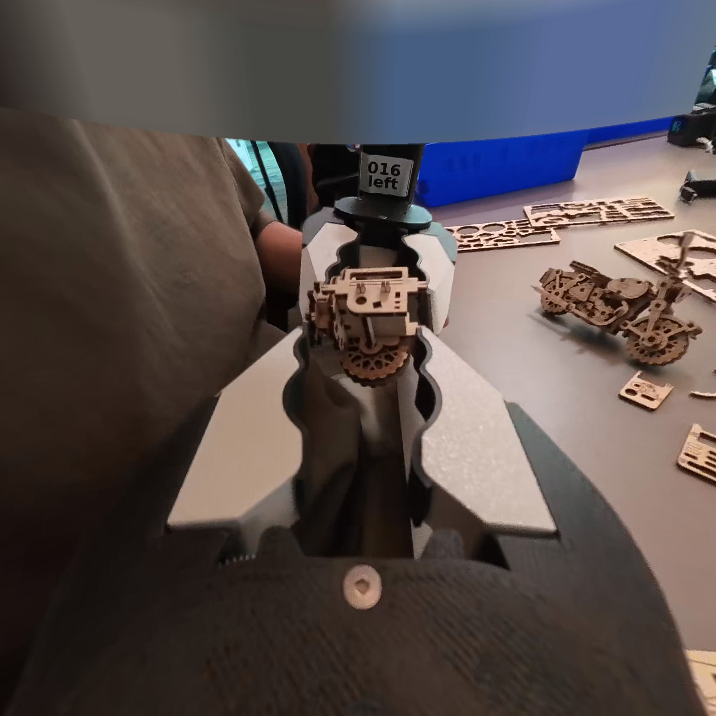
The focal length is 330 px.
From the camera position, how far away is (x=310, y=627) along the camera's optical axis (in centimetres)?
4.6

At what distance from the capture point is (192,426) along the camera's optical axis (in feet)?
0.275

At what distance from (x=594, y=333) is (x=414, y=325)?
0.753 ft

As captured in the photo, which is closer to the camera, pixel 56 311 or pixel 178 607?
pixel 178 607

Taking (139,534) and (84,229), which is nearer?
(139,534)

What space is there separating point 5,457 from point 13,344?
3.0 centimetres

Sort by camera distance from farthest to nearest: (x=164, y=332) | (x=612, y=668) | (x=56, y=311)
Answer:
(x=164, y=332) → (x=56, y=311) → (x=612, y=668)

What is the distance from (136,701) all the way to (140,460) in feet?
0.316

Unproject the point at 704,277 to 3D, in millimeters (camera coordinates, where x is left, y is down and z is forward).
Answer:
(-336, -78, 312)

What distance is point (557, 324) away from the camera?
30.4 cm

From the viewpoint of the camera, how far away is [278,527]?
61 mm

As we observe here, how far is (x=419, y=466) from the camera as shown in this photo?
0.074 m

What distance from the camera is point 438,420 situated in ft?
0.278

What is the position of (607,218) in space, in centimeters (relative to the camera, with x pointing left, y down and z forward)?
(-33.9, -18.9, 44.0)

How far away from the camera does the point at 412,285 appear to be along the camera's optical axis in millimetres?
138

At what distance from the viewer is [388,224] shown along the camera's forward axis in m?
0.228

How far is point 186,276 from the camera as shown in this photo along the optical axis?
172mm

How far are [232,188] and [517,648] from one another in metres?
0.283

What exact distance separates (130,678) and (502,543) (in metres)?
0.058

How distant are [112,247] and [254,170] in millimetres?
1875

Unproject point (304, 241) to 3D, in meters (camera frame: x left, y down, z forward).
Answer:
(0.031, -0.069, 0.196)

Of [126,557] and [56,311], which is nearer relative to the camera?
[126,557]

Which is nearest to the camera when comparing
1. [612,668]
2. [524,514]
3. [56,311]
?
[612,668]
